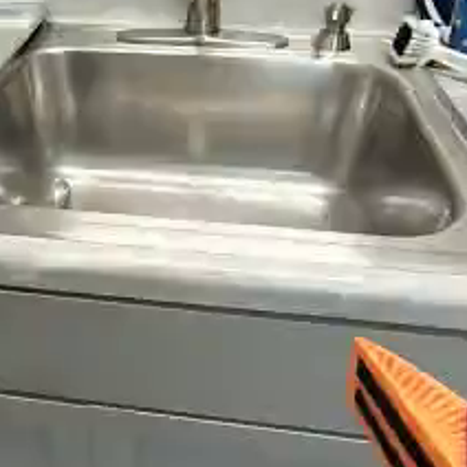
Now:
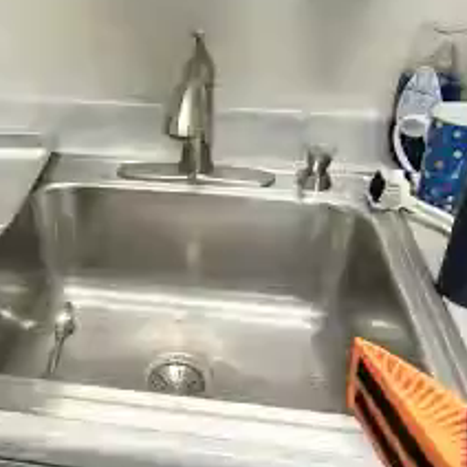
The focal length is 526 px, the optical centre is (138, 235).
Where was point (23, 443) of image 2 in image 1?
[16, 266]
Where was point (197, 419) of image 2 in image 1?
[208, 238]
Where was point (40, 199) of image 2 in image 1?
[32, 63]
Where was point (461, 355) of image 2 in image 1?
out of view
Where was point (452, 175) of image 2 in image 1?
out of view
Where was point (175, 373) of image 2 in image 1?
hidden
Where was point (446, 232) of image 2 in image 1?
out of view
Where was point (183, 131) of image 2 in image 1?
out of view
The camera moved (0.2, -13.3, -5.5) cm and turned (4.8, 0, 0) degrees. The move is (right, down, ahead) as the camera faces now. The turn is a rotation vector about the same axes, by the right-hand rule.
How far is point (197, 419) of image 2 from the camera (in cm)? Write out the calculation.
Same point in image 1: (208, 238)
Lens distortion: small
With the camera's turn undone = (208, 238) rotated by (-4.8, 0, 0) degrees = (208, 282)
Disparity in y = 282 - 419 = -137 px
Pixels from centre = 282 - 235 = 47 px
Depth = (focal length * move down - pixels from centre * move ahead) / disparity = (526 * (-13.3) - 47 * (-5.5)) / (-137) = (-6995.8 - (-258.5)) / (-137) = -6737.3 / (-137) = 49.2 cm
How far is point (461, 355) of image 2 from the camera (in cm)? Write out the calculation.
Same point in image 1: out of view, so can't triangulate
Depth by eye: about 54.8 cm
